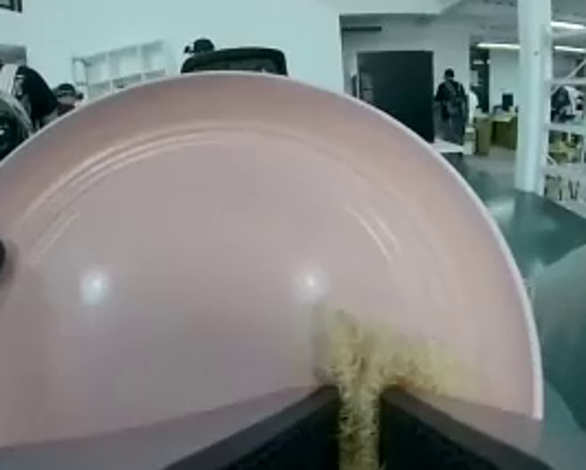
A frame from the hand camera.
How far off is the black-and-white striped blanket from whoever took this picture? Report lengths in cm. I don't see the black-and-white striped blanket anywhere in the frame.
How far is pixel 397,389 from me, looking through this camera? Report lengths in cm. 9.7 centimeters from the camera.
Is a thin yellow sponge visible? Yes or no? yes
